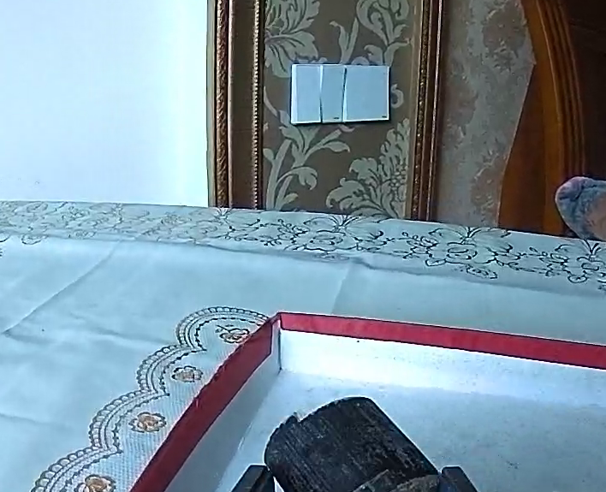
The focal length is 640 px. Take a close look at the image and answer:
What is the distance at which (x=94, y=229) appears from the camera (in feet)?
1.98

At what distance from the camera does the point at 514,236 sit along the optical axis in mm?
603

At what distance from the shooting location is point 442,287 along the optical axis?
46.9 centimetres

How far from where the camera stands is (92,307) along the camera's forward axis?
16.91 inches

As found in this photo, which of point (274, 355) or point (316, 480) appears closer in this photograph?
point (316, 480)

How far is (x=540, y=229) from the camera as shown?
119.7 centimetres

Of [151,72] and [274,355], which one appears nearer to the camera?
[274,355]

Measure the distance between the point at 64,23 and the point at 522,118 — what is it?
2.814 ft

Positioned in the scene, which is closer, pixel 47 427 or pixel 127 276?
pixel 47 427

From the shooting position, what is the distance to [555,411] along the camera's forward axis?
0.31 metres

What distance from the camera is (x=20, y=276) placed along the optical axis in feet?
1.59

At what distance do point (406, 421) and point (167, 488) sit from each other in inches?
5.07

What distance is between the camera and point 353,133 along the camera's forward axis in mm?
1002

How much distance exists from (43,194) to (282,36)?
0.41 m

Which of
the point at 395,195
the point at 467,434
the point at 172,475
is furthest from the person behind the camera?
the point at 395,195

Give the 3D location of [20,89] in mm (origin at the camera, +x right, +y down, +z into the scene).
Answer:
(-384, -220, 795)

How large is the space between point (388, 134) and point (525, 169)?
0.34 meters

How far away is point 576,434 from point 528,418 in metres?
0.03

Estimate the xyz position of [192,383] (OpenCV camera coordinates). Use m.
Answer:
(-0.061, 0.073, 0.338)

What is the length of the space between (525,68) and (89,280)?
1055mm

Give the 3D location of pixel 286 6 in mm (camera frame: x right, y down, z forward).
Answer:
(-28, -347, 883)

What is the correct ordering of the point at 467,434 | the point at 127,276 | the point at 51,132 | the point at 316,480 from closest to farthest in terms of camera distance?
1. the point at 316,480
2. the point at 467,434
3. the point at 127,276
4. the point at 51,132

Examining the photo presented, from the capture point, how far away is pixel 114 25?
2.692 feet
